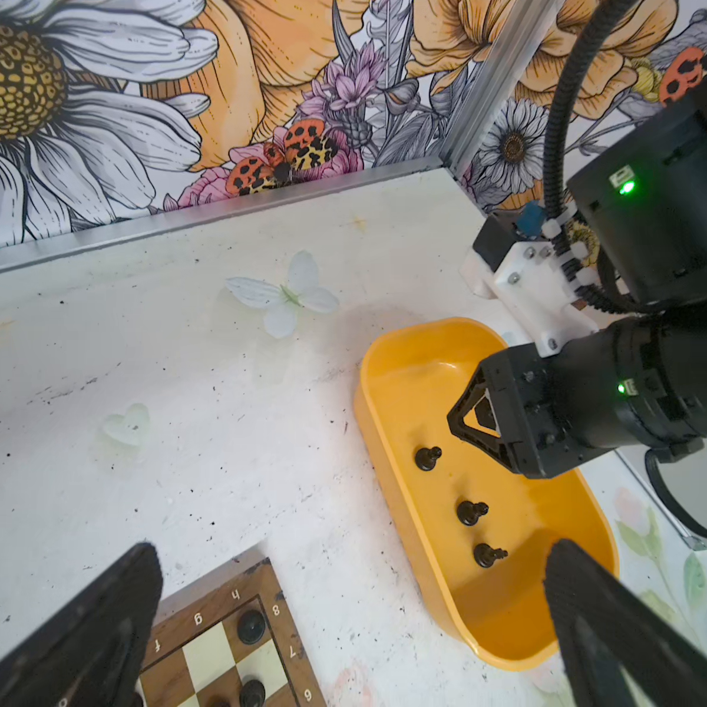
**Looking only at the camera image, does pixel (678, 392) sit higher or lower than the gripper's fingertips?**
Higher.

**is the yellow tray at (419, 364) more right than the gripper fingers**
Yes.

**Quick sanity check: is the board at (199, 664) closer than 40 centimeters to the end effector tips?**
Yes.

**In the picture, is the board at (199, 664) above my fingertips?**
No.

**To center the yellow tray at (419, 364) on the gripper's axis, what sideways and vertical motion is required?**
Right 7.0 centimeters and down 12.1 centimeters.

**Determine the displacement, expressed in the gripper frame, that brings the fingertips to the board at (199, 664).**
Left 9.8 centimeters, down 19.8 centimeters and forward 8.0 centimeters.

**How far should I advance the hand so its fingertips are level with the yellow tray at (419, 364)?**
30.2 centimeters.

